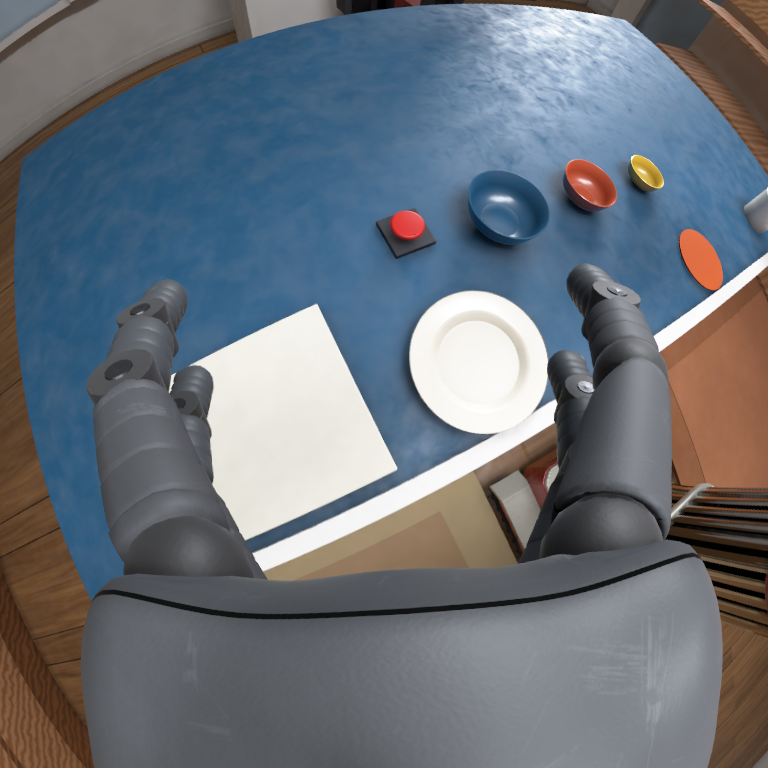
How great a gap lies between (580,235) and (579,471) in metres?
0.60

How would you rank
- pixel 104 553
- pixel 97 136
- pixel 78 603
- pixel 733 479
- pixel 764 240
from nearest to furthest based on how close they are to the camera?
pixel 104 553 → pixel 97 136 → pixel 764 240 → pixel 78 603 → pixel 733 479

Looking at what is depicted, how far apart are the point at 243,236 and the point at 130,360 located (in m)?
0.48

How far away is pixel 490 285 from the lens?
1.638 feet

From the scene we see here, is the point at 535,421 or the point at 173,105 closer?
the point at 535,421

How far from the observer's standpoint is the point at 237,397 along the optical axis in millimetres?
436

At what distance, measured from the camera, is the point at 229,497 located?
414 mm

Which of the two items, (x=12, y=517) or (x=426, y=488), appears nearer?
(x=426, y=488)

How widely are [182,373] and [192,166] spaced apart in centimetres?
55.9

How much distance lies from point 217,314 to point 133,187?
311 mm

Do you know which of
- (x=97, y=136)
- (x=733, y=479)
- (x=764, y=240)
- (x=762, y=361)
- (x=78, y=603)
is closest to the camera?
(x=97, y=136)

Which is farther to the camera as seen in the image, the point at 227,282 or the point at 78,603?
the point at 78,603

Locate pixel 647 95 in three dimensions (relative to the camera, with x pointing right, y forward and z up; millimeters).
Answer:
(684, 651, 749)

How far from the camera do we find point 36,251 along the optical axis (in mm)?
466

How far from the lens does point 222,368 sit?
1.447 feet

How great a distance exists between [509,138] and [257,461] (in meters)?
0.64

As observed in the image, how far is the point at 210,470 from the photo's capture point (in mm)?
108

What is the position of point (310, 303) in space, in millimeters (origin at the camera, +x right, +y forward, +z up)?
(-92, 477, 101)

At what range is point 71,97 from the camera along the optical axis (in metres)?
1.37

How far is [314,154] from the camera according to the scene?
52.3 cm

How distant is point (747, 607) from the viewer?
0.37 meters

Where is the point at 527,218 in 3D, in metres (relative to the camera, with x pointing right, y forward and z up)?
(0.210, 0.510, 0.242)

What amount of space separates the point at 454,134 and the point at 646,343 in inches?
24.61
